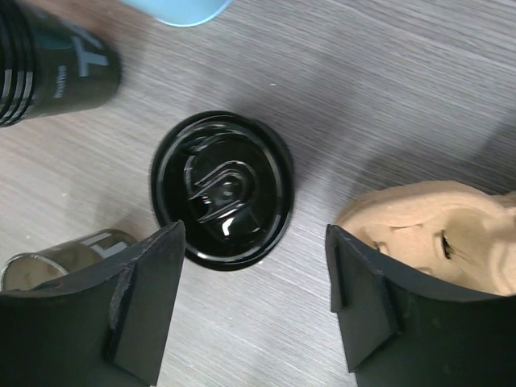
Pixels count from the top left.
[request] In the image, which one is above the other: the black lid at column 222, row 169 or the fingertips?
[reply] the black lid at column 222, row 169
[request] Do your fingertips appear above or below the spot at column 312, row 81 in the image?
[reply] below
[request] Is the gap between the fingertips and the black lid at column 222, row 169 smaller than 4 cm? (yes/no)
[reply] no
